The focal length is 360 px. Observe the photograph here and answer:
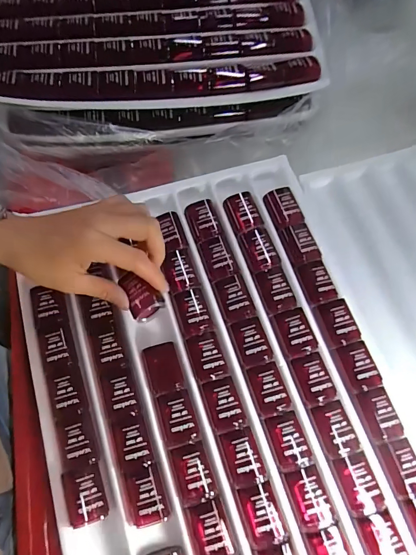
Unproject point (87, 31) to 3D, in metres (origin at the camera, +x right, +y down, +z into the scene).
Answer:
(-0.146, -0.290, 0.434)

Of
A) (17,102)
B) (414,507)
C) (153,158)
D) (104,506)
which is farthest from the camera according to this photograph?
(153,158)

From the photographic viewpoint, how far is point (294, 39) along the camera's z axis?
45.7 cm

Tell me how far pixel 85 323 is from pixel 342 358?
234mm

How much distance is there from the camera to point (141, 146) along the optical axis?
0.47 metres

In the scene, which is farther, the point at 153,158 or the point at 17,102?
the point at 153,158

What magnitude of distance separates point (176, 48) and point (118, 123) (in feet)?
0.35

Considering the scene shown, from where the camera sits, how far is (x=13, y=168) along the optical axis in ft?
1.34

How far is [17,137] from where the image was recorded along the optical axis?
427 mm

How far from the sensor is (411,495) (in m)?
0.31

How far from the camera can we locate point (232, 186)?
419 mm

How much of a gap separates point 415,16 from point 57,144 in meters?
0.51

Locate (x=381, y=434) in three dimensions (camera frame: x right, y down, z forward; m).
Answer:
(0.142, 0.133, 0.322)

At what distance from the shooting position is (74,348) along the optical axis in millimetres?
307

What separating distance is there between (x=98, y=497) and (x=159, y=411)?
0.08 metres

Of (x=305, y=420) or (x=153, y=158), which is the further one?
(x=153, y=158)

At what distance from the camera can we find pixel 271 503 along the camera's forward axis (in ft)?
0.94

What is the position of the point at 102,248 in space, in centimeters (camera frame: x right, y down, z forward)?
(-8.1, -2.1, 26.7)

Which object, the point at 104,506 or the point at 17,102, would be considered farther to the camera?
the point at 17,102

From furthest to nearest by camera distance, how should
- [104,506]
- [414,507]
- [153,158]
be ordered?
[153,158], [414,507], [104,506]

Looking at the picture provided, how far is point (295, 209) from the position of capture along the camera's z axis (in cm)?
39.4

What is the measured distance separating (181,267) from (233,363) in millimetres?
102
